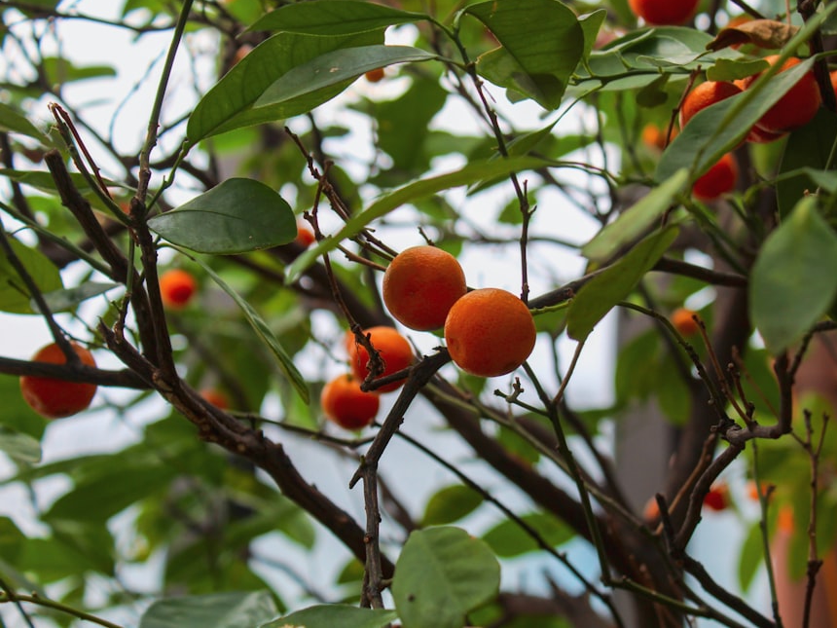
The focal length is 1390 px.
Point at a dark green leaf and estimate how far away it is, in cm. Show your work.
Location: (260, 77)
Endpoints: (186, 128), (379, 30)
Span in the image = sqrt((379 - 186)**2 + (128 - 30)**2) = 216 px
Real span ~ 9.5 cm
Distance = focal length * real span / span in the image = 1390 * 9.5 / 216 = 61.1 cm
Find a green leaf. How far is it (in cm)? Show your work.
Location: (409, 198)
Endpoints: (288, 268), (541, 159)
Span in the image = sqrt((541 - 288)**2 + (268 - 159)**2) = 275 px
Real span ~ 9.5 cm
Distance = focal length * real span / span in the image = 1390 * 9.5 / 275 = 48.0 cm
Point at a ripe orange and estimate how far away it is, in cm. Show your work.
Location: (490, 332)
Endpoints: (446, 335), (535, 329)
Span in the image = sqrt((535 - 446)**2 + (335 - 329)**2) = 89 px
Real span ~ 3.7 cm
Distance = focal length * real span / span in the image = 1390 * 3.7 / 89 = 57.8 cm
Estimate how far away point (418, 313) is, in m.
0.61
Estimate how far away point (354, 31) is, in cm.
60.7
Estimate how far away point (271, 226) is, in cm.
58.6
